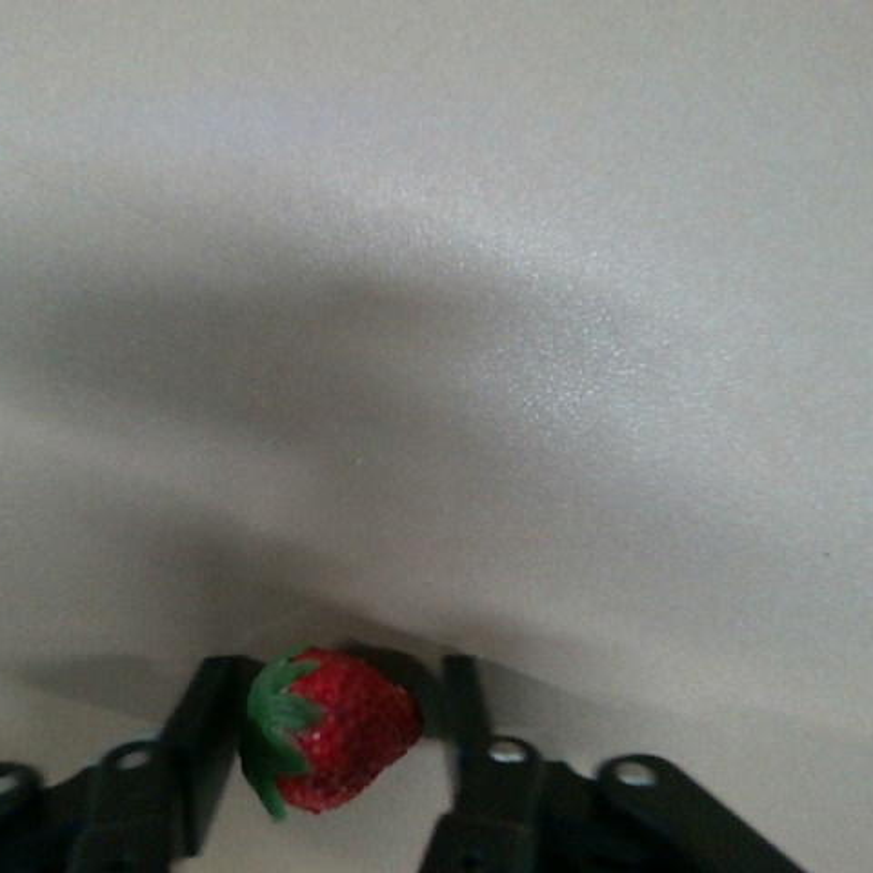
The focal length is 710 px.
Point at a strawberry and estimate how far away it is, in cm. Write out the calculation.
Position in the image: (331, 722)
Opposite edges: (251, 783), (378, 671)
Apparent size = √((378 - 251)² + (783 - 671)²) = 169 px
Real size ≈ 3.1 cm
Depth = focal length × real size / apparent size = 710 × 3.1 / 169 = 13.0 cm
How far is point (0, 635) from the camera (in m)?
0.151
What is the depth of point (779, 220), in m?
0.137
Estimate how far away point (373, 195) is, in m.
0.137
